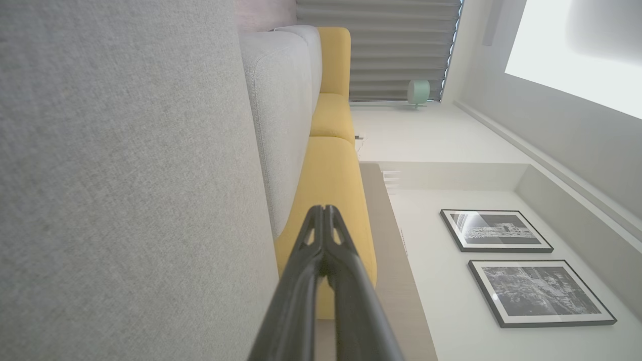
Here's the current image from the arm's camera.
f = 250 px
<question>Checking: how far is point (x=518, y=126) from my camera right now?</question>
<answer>From where the picture was taken, point (x=518, y=126) is about 2491 mm away.</answer>
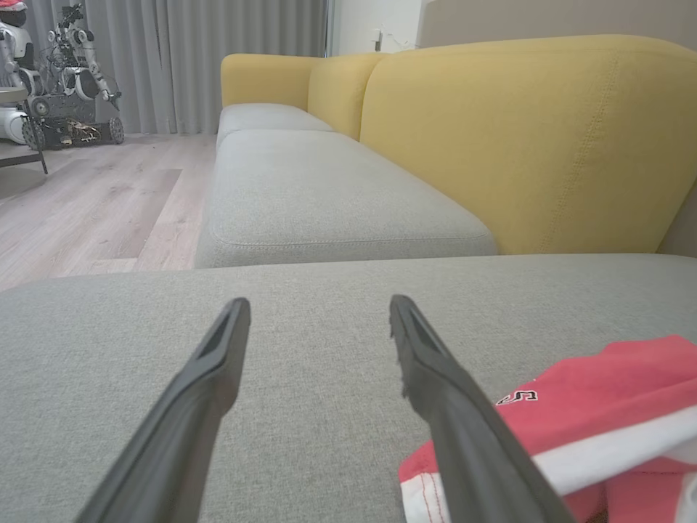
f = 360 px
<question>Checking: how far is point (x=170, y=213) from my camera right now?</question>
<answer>From where the picture was taken, point (x=170, y=213) is about 1493 mm away.</answer>
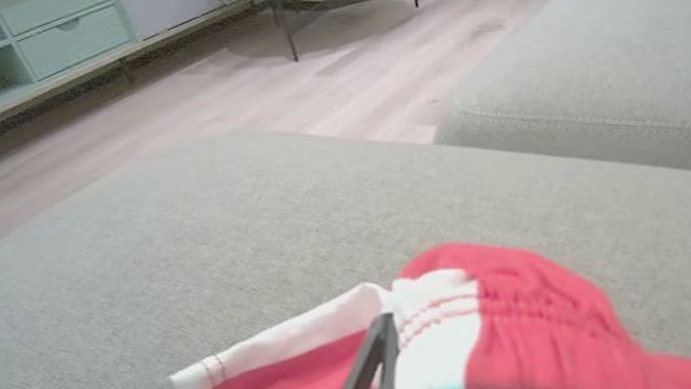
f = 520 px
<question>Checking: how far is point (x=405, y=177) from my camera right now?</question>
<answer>From where the picture was taken, point (x=405, y=177) is about 382 mm away.</answer>
